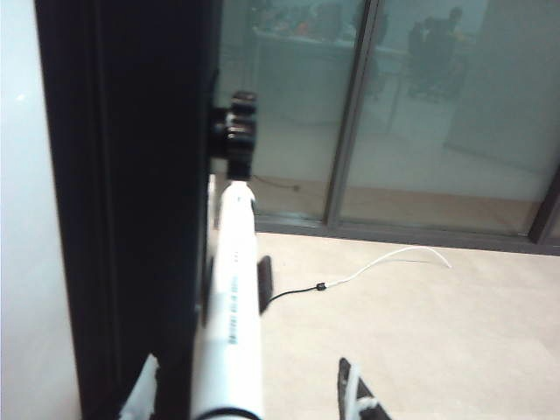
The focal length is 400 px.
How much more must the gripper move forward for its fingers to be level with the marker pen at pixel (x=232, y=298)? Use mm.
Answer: 16mm.
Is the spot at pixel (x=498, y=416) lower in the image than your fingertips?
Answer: Yes.
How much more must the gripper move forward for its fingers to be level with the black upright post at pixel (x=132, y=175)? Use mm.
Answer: 16mm.
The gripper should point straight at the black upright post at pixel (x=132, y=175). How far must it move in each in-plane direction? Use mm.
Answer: Left 25mm, then up 42mm.
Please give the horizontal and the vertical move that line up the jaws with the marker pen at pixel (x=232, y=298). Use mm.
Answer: Left 6mm, then up 5mm.
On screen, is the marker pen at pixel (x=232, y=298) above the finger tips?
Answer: Yes.
